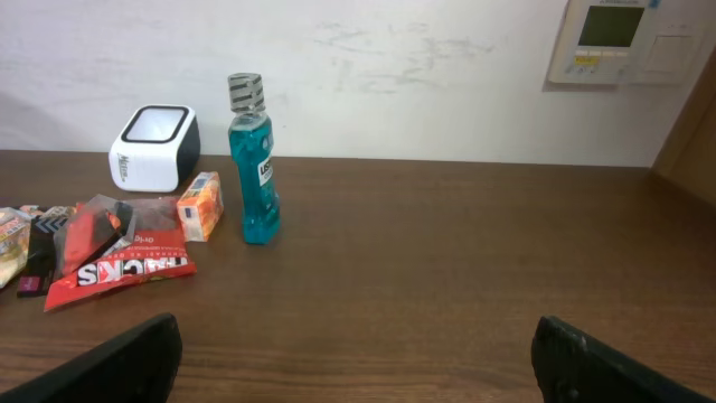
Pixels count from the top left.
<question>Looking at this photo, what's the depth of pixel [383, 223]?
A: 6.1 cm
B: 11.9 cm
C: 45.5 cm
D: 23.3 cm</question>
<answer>C</answer>
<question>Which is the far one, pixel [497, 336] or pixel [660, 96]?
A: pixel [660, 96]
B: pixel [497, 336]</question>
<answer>A</answer>
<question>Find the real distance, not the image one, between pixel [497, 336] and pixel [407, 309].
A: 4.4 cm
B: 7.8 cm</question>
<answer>B</answer>
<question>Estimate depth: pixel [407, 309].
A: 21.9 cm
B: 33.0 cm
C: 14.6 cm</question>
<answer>B</answer>
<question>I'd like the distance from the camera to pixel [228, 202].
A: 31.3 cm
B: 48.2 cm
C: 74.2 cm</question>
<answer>B</answer>
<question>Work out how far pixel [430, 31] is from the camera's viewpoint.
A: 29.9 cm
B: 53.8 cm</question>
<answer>B</answer>
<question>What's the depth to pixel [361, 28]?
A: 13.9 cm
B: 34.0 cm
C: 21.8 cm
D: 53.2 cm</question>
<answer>D</answer>
